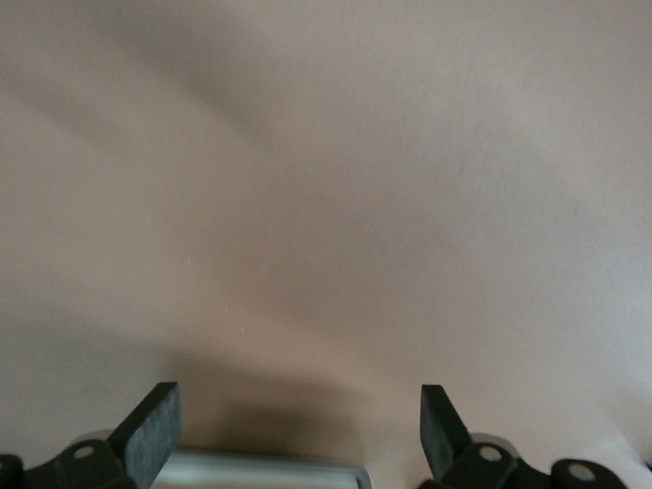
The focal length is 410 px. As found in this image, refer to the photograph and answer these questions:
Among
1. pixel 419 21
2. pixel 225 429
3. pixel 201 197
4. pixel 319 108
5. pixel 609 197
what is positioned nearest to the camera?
pixel 419 21

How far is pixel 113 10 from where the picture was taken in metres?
0.223

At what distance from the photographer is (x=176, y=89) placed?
0.248 metres

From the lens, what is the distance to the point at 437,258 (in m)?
0.338

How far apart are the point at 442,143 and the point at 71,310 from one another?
1.061 feet

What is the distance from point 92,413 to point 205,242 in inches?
10.18

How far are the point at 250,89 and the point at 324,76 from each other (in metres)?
0.046

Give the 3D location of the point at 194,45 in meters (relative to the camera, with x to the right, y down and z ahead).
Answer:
(-0.075, -0.114, 0.236)

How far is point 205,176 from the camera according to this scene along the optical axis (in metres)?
0.282

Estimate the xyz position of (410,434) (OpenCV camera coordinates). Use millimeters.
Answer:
(102, 229, 490)

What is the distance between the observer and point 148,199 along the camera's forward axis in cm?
28.8

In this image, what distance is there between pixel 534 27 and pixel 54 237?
1.149 feet

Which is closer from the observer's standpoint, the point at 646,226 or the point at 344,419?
the point at 646,226

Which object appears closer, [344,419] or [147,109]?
[147,109]

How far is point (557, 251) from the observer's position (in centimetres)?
34.4

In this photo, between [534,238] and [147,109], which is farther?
[534,238]

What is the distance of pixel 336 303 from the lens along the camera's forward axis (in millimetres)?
358

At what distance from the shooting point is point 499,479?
0.094m

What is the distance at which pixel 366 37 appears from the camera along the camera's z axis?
9.46 inches

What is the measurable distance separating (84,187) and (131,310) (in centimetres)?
11.5

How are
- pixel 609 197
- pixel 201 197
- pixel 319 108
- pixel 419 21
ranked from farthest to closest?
pixel 609 197
pixel 201 197
pixel 319 108
pixel 419 21

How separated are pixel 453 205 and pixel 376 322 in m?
0.130

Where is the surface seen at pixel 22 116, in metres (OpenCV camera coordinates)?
(-0.185, -0.078, 0.250)
